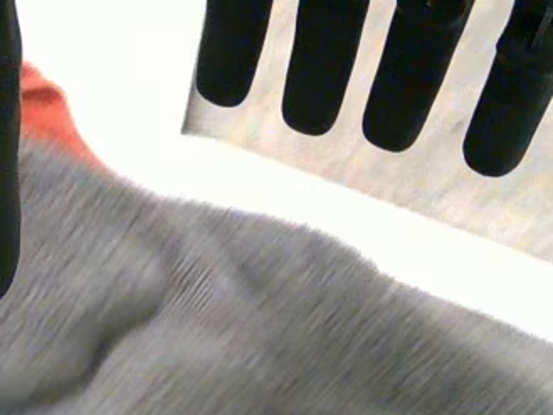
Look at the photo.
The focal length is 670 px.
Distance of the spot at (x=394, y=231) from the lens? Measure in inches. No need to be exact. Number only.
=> 24
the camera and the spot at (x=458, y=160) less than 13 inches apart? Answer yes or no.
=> No.
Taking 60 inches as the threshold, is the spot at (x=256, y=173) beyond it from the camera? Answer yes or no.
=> No.
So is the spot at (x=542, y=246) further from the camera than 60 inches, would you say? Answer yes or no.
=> No.
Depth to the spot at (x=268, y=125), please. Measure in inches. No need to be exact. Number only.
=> 32
